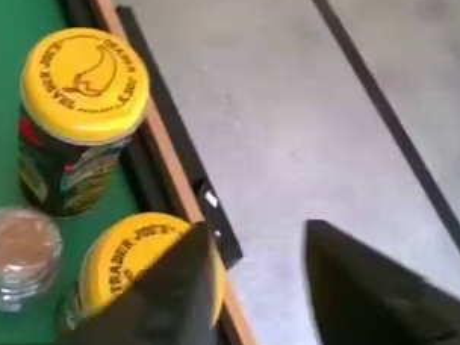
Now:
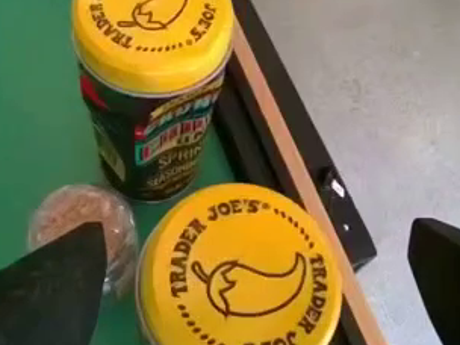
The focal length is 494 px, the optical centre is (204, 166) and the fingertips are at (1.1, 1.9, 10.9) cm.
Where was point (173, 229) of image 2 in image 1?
[110, 246]
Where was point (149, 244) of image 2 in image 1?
[90, 257]
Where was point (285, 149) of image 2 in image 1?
[175, 174]
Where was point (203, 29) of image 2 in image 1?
[127, 96]
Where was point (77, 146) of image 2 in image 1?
out of view
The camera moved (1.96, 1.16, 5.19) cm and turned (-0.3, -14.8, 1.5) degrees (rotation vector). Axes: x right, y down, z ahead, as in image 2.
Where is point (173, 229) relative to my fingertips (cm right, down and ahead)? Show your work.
In image 1: (110, 246)
Lens distortion: small
With the camera's turn undone = (110, 246) rotated by (0.3, 14.8, -1.5) degrees = (241, 243)
Shift in x = 241 − 173 = 68 px
Pixels from centre = 241 − 204 = 37 px
Depth = (focal length × move right − pixels from centre × move ahead) ÷ shift = (494 × 1.96 − 37 × 5.19) ÷ 68 = (968.24 − 192.03) ÷ 68 = 776.21 ÷ 68 = 11.4 cm
Right of the camera = (x − centre x) × depth ÷ focal length = (173 − 204) × 11.4 ÷ 494 = -0.7 cm
Down from the camera = (y − centre y) × depth ÷ focal length = (229 − 166) × 11.4 ÷ 494 = 1.5 cm
Offset = (right, down, depth) − fingertips = (-0.7, 1.5, 11.4) − (1.1, 1.9, 10.9) = (-1.8, -0.4, 0.5) cm
Between the fingers? maybe
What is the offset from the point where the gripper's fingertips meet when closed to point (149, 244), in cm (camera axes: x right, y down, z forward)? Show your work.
In image 1: (90, 257)
Lens distortion: small
With the camera's turn undone = (90, 257) rotated by (0.3, 14.8, -1.5) degrees = (222, 253)
Shift in x = 222 − 149 = 73 px
Pixels from centre = 222 − 204 = 18 px
Depth = (focal length × move right − pixels from centre × move ahead) ÷ shift = (494 × 1.96 − 18 × 5.19) ÷ 73 = (968.24 − 93.42) ÷ 73 = 874.82 ÷ 73 = 12.0 cm
Right of the camera = (x − centre x) × depth ÷ focal length = (149 − 204) × 12.0 ÷ 494 = -1.3 cm
Down from the camera = (y − centre y) × depth ÷ focal length = (244 − 166) × 12.0 ÷ 494 = 1.9 cm
Offset = (right, down, depth) − fingertips = (-1.3, 1.9, 12.0) − (1.1, 1.9, 10.9) = (-2.4, 0.0, 1.1) cm
Between the fingers? maybe
